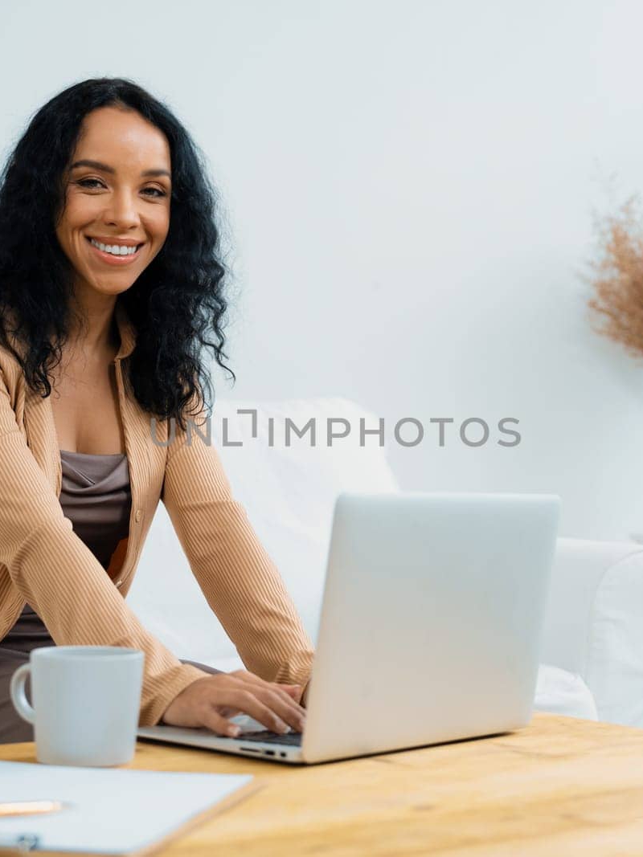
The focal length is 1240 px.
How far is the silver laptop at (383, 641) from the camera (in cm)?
94.8
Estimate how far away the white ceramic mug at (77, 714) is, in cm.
83.5
